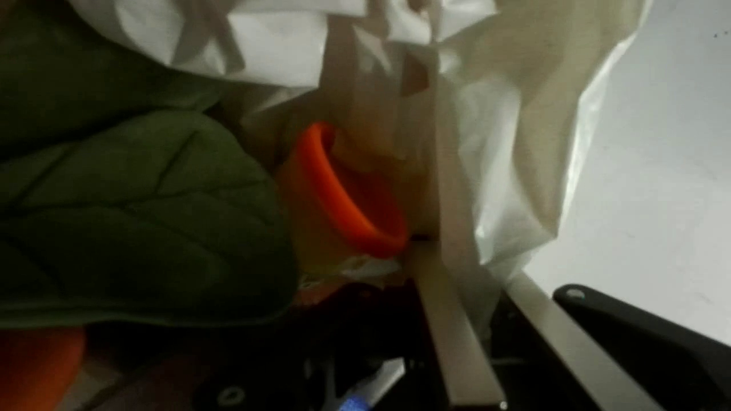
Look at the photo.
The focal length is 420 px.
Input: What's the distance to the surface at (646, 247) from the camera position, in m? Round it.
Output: 0.17 m
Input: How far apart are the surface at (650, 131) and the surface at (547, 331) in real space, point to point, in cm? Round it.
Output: 10 cm
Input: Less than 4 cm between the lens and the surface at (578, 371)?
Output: No
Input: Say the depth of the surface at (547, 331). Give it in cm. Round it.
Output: 10 cm
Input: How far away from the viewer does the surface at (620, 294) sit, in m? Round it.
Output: 0.17 m
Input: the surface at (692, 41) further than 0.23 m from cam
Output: No
